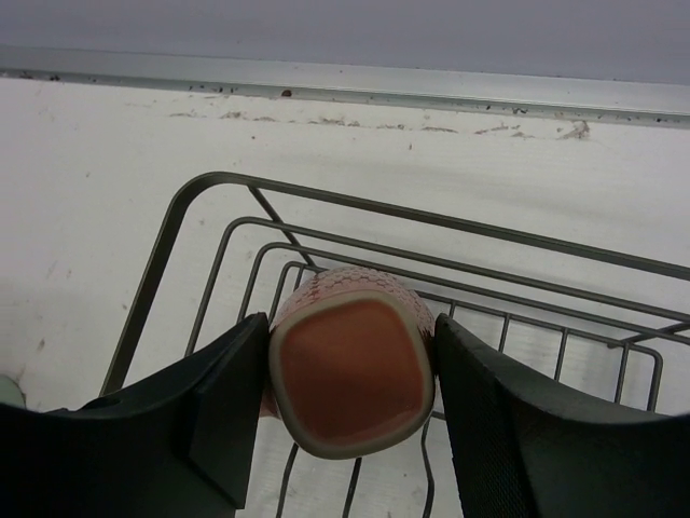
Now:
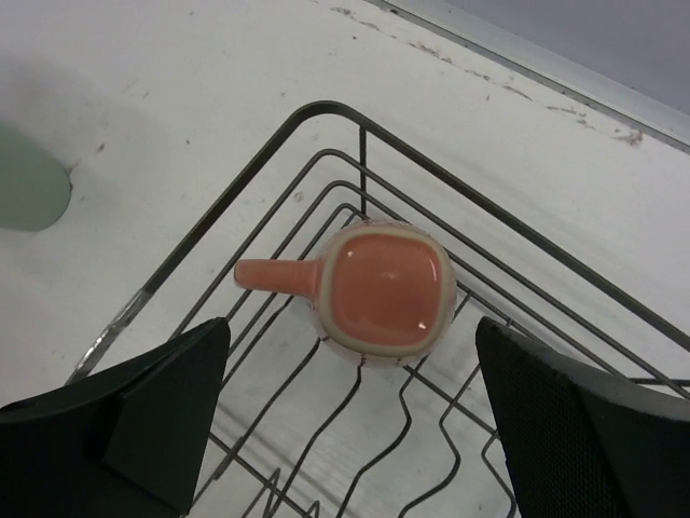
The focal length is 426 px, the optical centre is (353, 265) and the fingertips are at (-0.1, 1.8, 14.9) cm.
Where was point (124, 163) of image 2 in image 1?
[68, 352]
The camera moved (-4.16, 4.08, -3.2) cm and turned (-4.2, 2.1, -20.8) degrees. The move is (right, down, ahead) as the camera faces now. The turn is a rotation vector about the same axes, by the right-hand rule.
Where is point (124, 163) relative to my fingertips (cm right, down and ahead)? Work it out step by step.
In image 1: (68, 352)
Lens distortion: small
With the camera's turn undone = (68, 352) rotated by (4.2, -2.1, 20.8) degrees = (39, 211)
Disparity in x = 39 − 124 = -85 px
Pixels from centre = 39 − 353 = -314 px
Depth = (focal length × move right − pixels from centre × move ahead) ÷ disparity = (426 × (-4.16) − (-314) × (-3.2)) ÷ (-85) = (-1772.16 − 1004.8) ÷ (-85) = -2776.96 ÷ (-85) = 32.7 cm
Right of the camera ≈ -17.9 cm
Down from the camera ≈ -7.9 cm
From the fingertips = (right, down, depth) − fingertips = (-17.9, -7.9, 32.7) − (-0.1, 1.8, 14.9) = (-17.8, -9.7, 17.8) cm
Between the fingers? no
